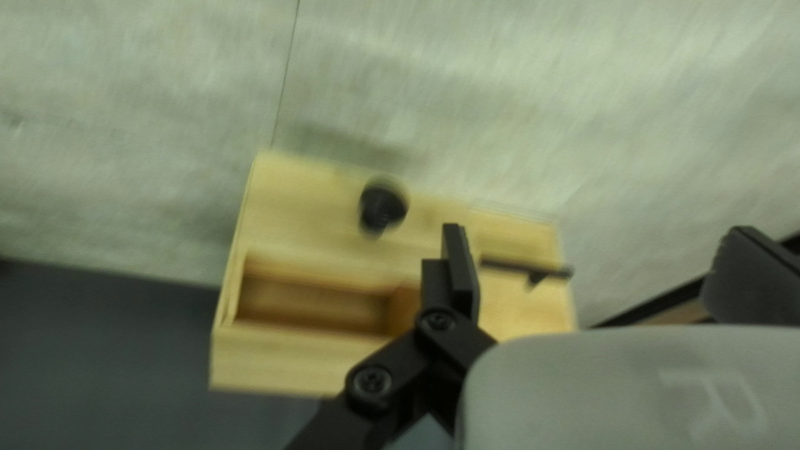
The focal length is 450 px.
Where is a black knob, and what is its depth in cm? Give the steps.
Pixel: (384, 204)
Endpoints: (358, 206), (408, 206)
Size in pixels = 408 - 358 = 50 px
Real size ≈ 3.2 cm
Depth = focal length * real size / size in pixels = 450 * 3.2 / 50 = 28.8 cm
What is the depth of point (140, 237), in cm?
55.0
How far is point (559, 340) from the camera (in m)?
0.080
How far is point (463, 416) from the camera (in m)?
0.074
